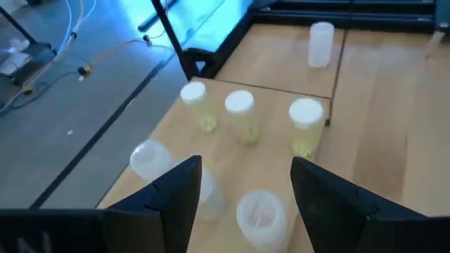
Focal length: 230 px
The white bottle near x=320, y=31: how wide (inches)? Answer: 1.3 in
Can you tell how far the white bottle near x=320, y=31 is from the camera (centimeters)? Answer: 32.1 cm
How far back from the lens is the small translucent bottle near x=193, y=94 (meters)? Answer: 0.229 m
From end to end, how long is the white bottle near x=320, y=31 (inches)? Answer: 2.6 in
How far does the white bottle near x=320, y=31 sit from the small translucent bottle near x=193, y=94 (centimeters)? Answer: 21.7 cm
